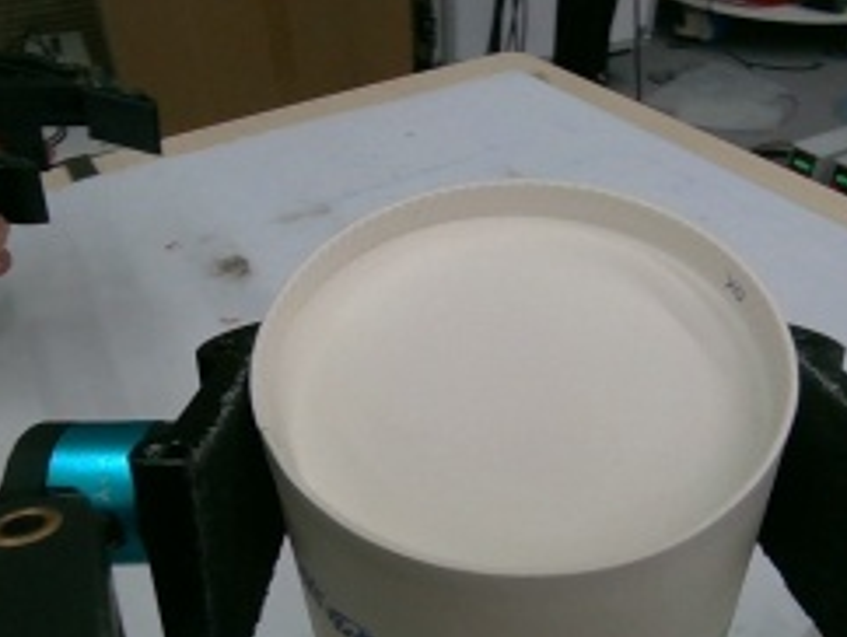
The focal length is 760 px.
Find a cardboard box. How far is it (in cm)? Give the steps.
Position in the image: (225, 57)
Opposite edges: (113, 64), (411, 64)
Apparent span = 411 − 113 = 298 px
Real span ≈ 73.3 cm
Depth = focal length × real span ÷ apparent span = 760 × 73.3 ÷ 298 = 186.9 cm
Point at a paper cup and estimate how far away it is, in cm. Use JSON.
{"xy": [526, 365], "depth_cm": 8.6}
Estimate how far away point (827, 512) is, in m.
0.08
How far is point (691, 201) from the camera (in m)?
0.50
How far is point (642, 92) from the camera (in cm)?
235.2
